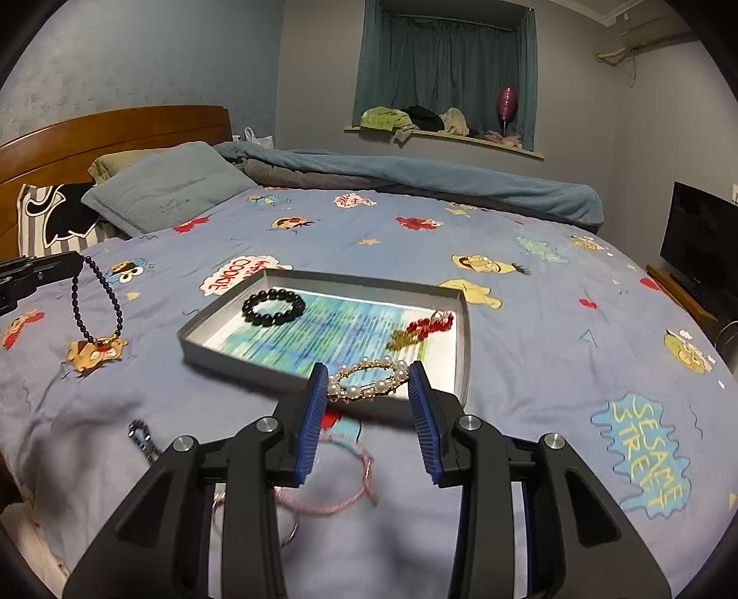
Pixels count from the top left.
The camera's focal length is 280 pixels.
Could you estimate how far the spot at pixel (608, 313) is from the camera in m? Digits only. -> 0.359
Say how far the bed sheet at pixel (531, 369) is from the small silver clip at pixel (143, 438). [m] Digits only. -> 0.397
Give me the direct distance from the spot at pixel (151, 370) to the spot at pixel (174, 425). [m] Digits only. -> 0.096
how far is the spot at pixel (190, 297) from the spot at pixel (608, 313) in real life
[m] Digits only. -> 0.698
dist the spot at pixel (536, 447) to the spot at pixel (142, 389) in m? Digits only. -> 0.335
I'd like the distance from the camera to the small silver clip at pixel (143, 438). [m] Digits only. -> 0.176
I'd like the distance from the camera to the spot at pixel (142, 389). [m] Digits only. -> 0.224
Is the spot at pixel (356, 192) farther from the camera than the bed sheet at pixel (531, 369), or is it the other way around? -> spot at pixel (356, 192)
